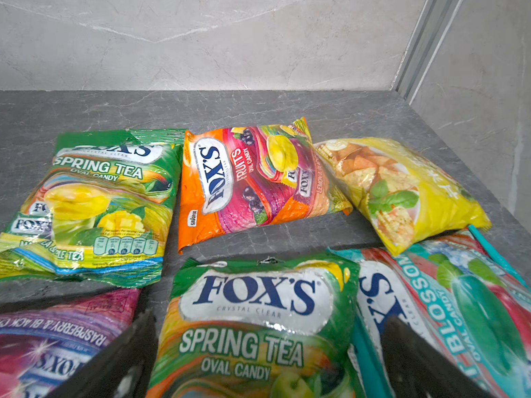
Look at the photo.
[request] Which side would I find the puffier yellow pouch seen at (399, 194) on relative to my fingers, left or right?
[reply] Right
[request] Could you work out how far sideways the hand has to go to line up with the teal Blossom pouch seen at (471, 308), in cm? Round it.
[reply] Right 13 cm
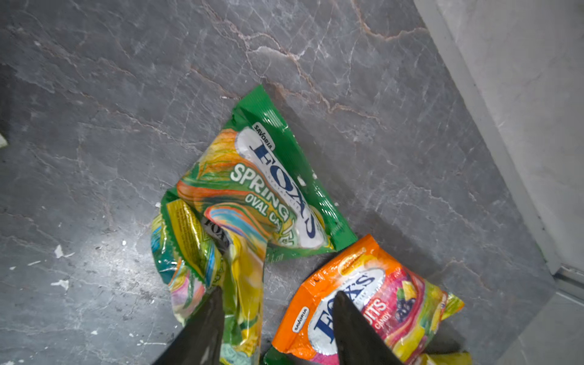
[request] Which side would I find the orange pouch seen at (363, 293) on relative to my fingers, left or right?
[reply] Right
